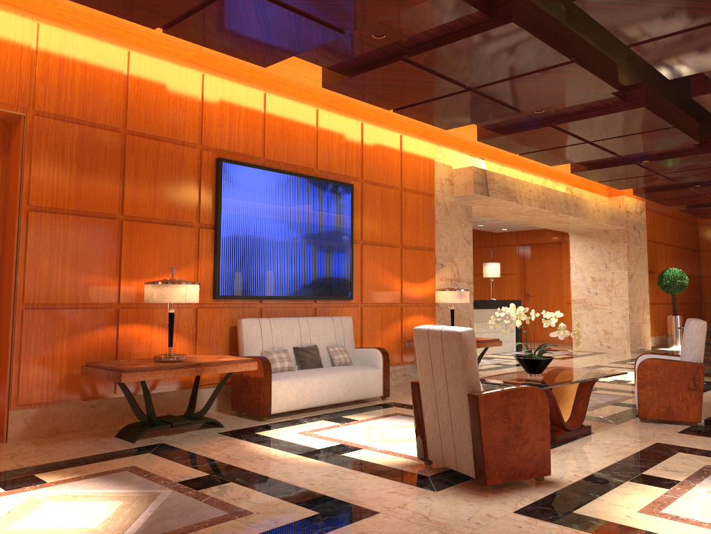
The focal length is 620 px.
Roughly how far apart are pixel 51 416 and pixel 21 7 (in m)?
3.39

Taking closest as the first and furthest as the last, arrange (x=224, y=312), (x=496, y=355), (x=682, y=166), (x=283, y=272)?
(x=224, y=312) < (x=283, y=272) < (x=682, y=166) < (x=496, y=355)

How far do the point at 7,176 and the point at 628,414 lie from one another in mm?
6192

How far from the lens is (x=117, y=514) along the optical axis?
3.25 m

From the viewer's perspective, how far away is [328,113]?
7.59 metres

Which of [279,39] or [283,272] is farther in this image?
[283,272]

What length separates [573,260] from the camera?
1450 cm

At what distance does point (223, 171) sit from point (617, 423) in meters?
4.55

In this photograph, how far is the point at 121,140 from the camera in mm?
5656

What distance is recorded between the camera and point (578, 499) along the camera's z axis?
3.52 m

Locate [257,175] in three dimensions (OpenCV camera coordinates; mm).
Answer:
(-1060, -724, 6683)

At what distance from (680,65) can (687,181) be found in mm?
6289

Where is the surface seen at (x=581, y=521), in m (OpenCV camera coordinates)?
(1.16, 1.43, 3.16)

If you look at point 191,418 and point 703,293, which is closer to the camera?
point 191,418

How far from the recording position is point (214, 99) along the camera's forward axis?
252 inches

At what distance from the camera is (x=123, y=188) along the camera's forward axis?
564cm

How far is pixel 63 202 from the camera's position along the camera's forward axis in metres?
5.23

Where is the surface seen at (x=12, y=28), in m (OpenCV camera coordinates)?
(-2.80, -1.74, 5.02)

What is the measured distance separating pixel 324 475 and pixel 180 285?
6.67ft

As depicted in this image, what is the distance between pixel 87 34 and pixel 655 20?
4.77 meters

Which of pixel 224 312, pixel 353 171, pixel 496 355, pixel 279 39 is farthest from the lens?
pixel 496 355

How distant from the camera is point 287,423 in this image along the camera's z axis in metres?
5.63

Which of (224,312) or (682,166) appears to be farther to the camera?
(682,166)
